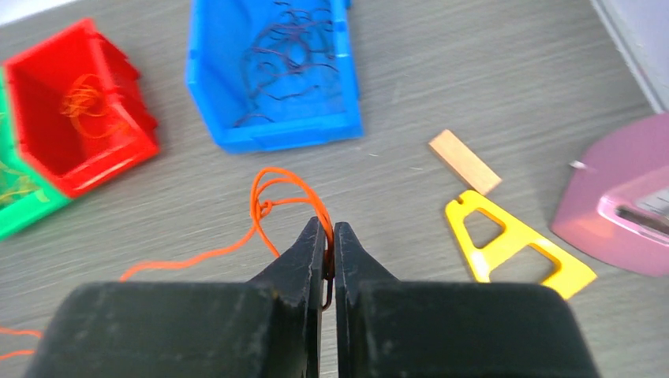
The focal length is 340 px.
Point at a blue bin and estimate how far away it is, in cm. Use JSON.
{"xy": [272, 80], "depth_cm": 42.0}
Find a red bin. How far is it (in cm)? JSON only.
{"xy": [87, 124], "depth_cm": 45.2}
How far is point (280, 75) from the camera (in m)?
0.421
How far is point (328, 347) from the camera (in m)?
0.327
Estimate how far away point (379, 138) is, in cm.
37.9
